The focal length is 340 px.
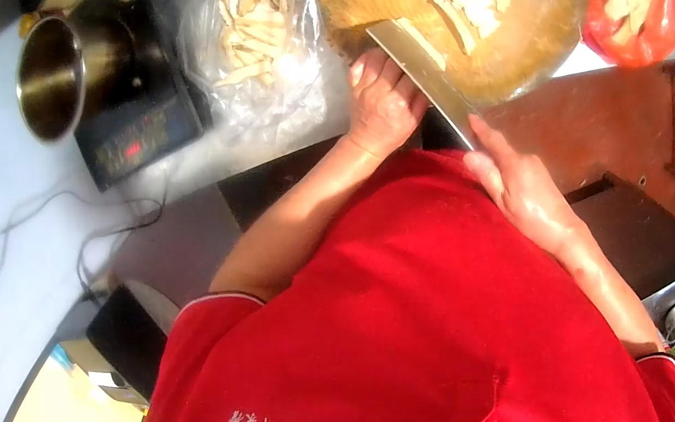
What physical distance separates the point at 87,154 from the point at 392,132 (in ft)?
1.958

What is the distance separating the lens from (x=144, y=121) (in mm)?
499

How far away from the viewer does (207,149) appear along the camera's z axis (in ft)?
1.894

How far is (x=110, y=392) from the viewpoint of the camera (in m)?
0.429

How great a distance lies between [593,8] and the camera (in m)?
0.344

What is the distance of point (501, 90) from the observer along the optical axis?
382mm

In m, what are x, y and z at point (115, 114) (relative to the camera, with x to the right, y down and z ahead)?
(-0.407, -0.175, 0.494)

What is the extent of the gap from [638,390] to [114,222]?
84.4 centimetres

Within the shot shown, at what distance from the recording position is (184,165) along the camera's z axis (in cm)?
60.3

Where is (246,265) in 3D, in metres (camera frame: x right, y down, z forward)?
(-0.102, 0.059, 0.361)

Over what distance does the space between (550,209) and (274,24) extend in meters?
0.415

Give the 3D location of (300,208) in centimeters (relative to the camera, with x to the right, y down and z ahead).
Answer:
(-4.4, -0.3, 39.4)

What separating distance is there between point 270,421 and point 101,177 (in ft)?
2.063

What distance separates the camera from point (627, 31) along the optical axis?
0.340 metres

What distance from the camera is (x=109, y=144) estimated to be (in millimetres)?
524

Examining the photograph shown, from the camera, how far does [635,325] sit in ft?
0.797
